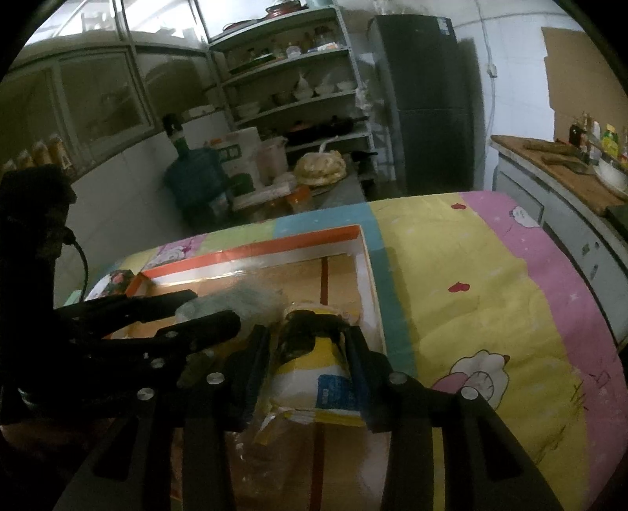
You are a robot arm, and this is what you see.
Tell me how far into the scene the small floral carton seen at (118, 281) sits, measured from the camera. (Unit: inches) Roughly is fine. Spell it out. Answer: Ten inches.
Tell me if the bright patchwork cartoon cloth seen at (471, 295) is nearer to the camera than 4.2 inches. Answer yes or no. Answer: No.
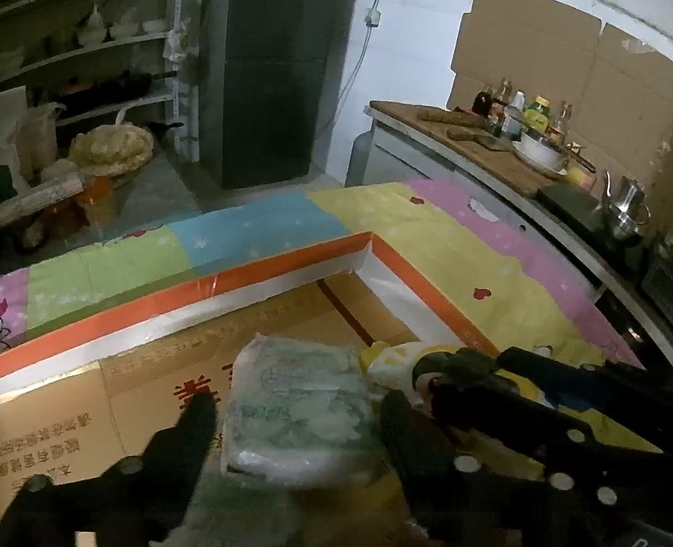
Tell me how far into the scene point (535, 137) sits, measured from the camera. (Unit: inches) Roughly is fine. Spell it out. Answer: Thirty-two inches.
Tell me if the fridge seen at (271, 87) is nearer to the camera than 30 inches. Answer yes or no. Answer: No.
